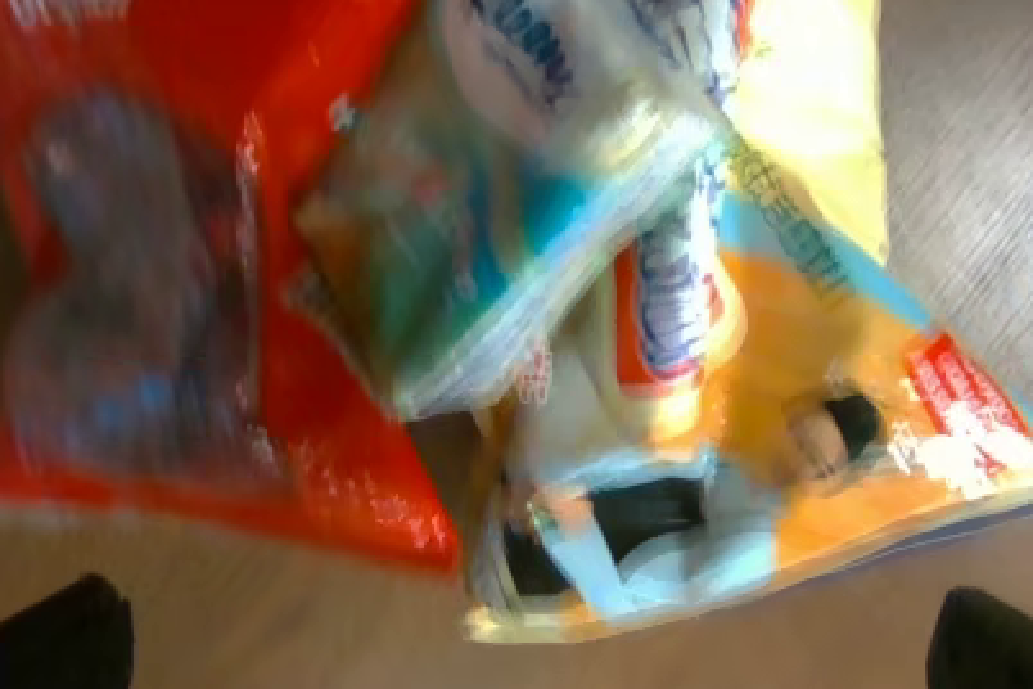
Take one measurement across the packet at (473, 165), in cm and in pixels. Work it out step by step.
Actual size ≈ 4.4 cm
Endpoints: (383, 79), (593, 280)
Size in pixels = √((593 - 383)² + (280 - 79)²) = 291 px
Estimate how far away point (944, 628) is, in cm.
9.3
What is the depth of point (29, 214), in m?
0.158
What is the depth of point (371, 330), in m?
0.134
